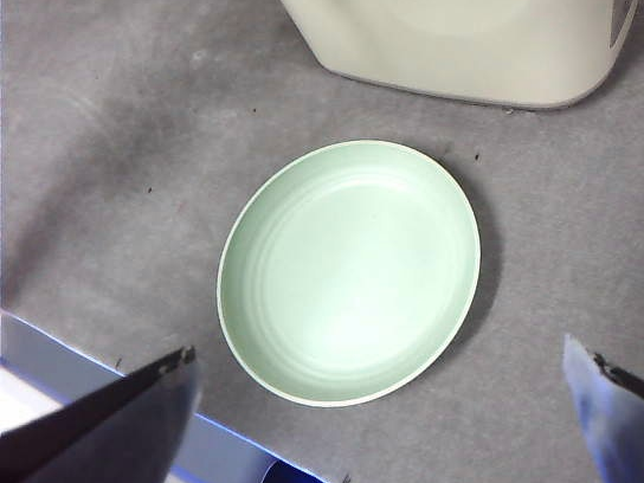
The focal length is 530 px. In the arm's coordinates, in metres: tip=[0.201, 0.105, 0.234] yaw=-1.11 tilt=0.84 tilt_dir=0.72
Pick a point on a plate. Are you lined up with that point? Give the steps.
Plate: at (349, 270)
Where the gripper would land if lowered vertically: (483, 447)
Gap right in the image ~ -0.087 m
Gap up in the image ~ 0.124 m
Image right, in the arm's axes = (cos(yaw), sin(yaw)) = (cos(-1.11), sin(-1.11)) = (0.445, -0.896)
Image up, in the arm's axes = (-sin(yaw), cos(yaw)) = (0.896, 0.445)
Move = gap right * image right + gap up * image up = -0.087 * (0.445, -0.896) + 0.124 * (0.896, 0.445) = (0.072, 0.133) m
New position = tip + move = (0.201, 0.105) + (0.072, 0.133) = (0.273, 0.238) m
Length of the move = sqrt(0.072**2 + 0.133**2) = 0.151 m
Lined up (within 0.02 m)? 0.151 >= 0.02, so no
